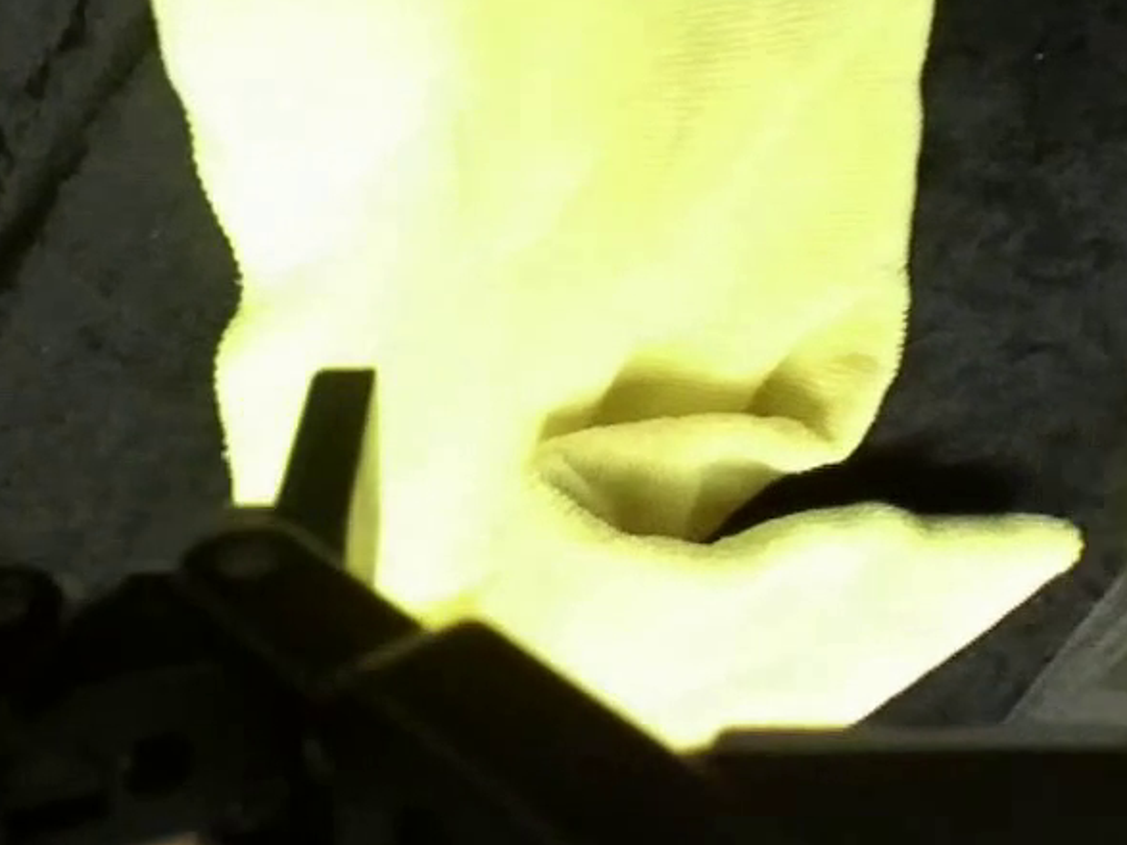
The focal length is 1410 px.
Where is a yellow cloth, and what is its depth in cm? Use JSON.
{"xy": [553, 104], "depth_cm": 26.1}
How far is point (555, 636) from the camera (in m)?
0.295
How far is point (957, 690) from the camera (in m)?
0.355
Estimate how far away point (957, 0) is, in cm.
26.6
